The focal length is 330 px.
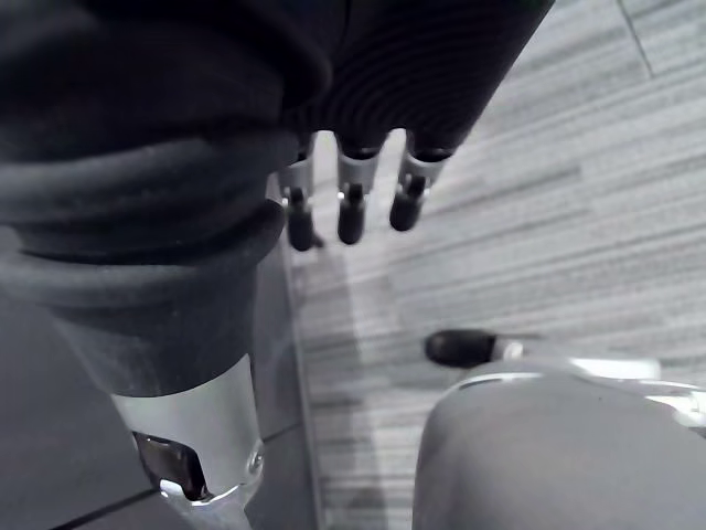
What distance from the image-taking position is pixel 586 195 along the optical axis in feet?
1.724

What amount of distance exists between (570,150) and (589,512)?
1.968 feet

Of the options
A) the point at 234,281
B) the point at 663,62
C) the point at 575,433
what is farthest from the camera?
the point at 663,62

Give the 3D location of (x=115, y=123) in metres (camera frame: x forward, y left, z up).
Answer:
(0.039, 0.027, 0.018)

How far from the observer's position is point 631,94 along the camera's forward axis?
50.4 cm

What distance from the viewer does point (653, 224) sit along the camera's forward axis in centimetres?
48.9

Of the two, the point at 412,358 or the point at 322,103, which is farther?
the point at 412,358

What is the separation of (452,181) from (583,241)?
227mm

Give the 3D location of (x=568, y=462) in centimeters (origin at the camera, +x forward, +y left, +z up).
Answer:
(10.9, -7.4, -6.2)

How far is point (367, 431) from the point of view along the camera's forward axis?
2.025 ft

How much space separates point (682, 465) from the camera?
10.0 centimetres

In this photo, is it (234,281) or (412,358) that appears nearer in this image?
(234,281)

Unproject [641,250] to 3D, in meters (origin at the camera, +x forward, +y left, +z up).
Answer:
(0.494, -0.445, 0.037)

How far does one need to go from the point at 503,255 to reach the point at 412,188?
48.6 cm

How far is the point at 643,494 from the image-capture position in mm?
90

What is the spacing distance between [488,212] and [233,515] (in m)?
0.584

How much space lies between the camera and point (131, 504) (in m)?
0.228

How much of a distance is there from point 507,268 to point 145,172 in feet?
1.935

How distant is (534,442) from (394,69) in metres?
0.132

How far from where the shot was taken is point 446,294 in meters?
0.583

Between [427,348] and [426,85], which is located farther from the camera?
[427,348]

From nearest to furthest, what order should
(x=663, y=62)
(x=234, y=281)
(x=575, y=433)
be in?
(x=234, y=281), (x=575, y=433), (x=663, y=62)

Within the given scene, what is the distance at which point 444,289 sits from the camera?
0.585 metres
